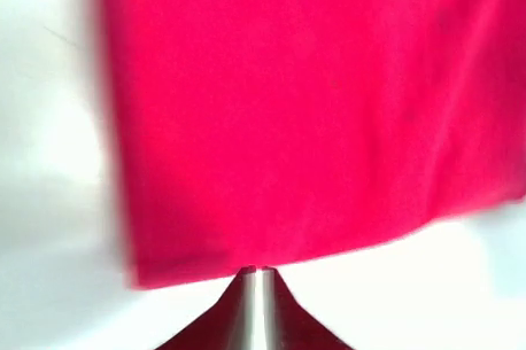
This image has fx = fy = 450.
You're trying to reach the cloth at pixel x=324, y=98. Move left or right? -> right
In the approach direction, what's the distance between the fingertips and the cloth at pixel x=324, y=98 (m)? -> 0.071m
